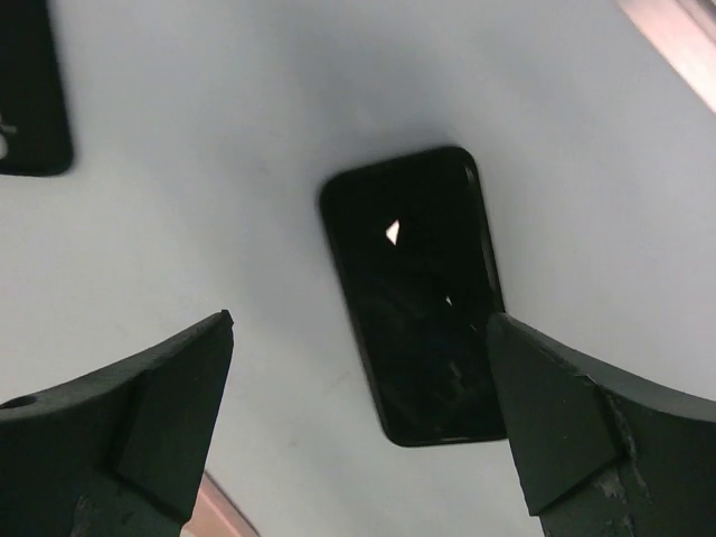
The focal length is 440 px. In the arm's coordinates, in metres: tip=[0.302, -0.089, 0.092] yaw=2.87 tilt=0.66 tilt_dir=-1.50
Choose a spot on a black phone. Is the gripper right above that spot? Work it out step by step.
Black phone: at (414, 290)
Spot straight below the gripper: (396, 270)
Gap right in the picture ≈ 0.009 m
Gap up in the picture ≈ -0.010 m
Picture right, in the arm's axes = (cos(yaw), sin(yaw)) = (cos(2.87), sin(2.87)) = (-0.963, 0.268)
Picture up, in the arm's axes = (-sin(yaw), cos(yaw)) = (-0.268, -0.963)
Move = gap right * picture right + gap up * picture up = 0.009 * (-0.963, 0.268) + (-0.010) * (-0.268, -0.963) = (-0.006, 0.012) m
Goal = tip + move = (0.302, -0.089) + (-0.006, 0.012) = (0.296, -0.077) m
Length of the move = sqrt((-0.006)^2 + 0.012^2) = 0.013 m
Lined up (within 0.02 m)? 0.013 < 0.02, so yes
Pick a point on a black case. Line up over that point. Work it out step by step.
Black case: at (28, 88)
Spot straight below the gripper: (396, 270)
Gap right in the picture ≈ -0.194 m
Gap up in the picture ≈ 0.090 m
Picture right, in the arm's axes = (cos(yaw), sin(yaw)) = (cos(2.87), sin(2.87)) = (-0.963, 0.268)
Picture up, in the arm's axes = (-sin(yaw), cos(yaw)) = (-0.268, -0.963)
Move = gap right * picture right + gap up * picture up = -0.194 * (-0.963, 0.268) + 0.090 * (-0.268, -0.963) = (0.163, -0.139) m
Goal = tip + move = (0.302, -0.089) + (0.163, -0.139) = (0.465, -0.228) m
Length of the move = sqrt(0.163^2 + (-0.139)^2) = 0.214 m
Already lined up (within 0.02 m)? 0.214 >= 0.02, so no
